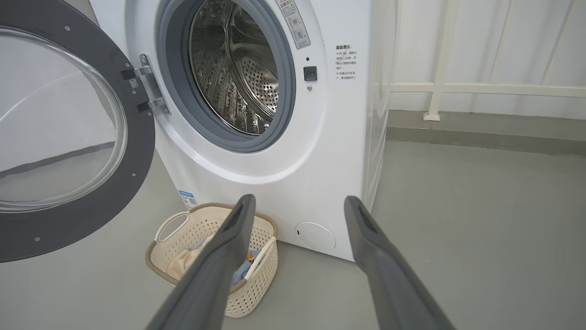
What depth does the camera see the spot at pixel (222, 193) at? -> Around 61.7 centimetres
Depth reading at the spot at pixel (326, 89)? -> Around 35.8 centimetres
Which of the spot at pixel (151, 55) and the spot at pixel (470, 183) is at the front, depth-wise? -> The spot at pixel (151, 55)
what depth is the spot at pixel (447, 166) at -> Around 84.2 centimetres
